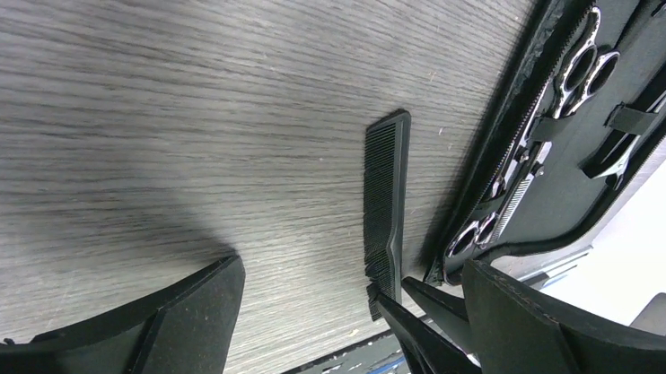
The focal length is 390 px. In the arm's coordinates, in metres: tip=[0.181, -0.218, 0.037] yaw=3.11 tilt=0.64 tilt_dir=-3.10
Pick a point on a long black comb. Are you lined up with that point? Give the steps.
Long black comb: pixel (385, 156)
Where the gripper would land, going straight down: (312, 222)
Offset right in the image: about 0.036 m
Offset up in the image: about 0.020 m
Image right, in the arm's axes = (cos(yaw), sin(yaw)) = (cos(3.11), sin(3.11)) = (-1.000, 0.032)
Image up, in the arm's axes = (-sin(yaw), cos(yaw)) = (-0.032, -1.000)
Move = offset right * image right + offset up * image up = 0.036 * (-1.000, 0.032) + 0.020 * (-0.032, -1.000) = (-0.037, -0.019) m
Target = tip + move = (0.181, -0.218) + (-0.037, -0.019) = (0.144, -0.237) m
Distance to move = sqrt((-0.037)^2 + (-0.019)^2) = 0.042 m
Lined up (within 0.02 m)? 0.042 >= 0.02, so no
